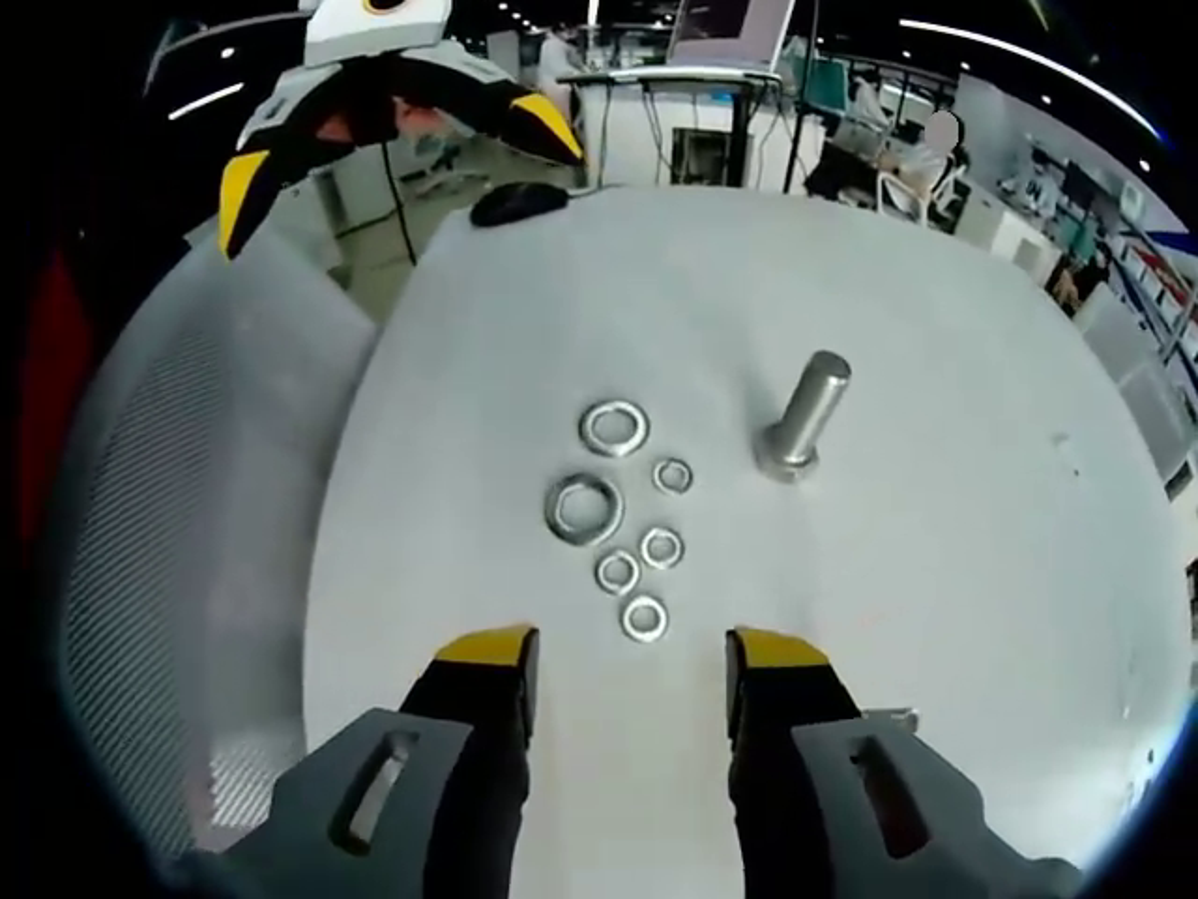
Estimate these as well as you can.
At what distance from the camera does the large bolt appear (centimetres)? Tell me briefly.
About 17.2 centimeters from the camera.

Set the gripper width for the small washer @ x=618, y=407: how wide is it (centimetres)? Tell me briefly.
I'd say 3.5 centimeters.

